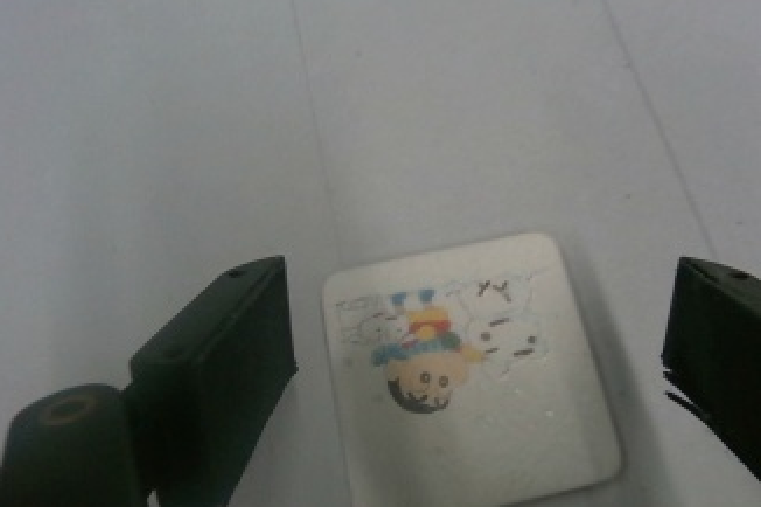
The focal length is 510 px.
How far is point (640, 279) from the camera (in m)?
0.12
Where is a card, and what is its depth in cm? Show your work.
Position in the image: (472, 412)
Edge pixels: (438, 253), (492, 506)
Span in the image = sqrt((492 - 438)^2 + (506 - 253)^2) = 259 px
Real span ≈ 5.5 cm
Distance = focal length * real span / span in the image = 510 * 5.5 / 259 = 10.8 cm
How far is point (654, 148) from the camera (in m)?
0.13
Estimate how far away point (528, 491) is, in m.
0.10
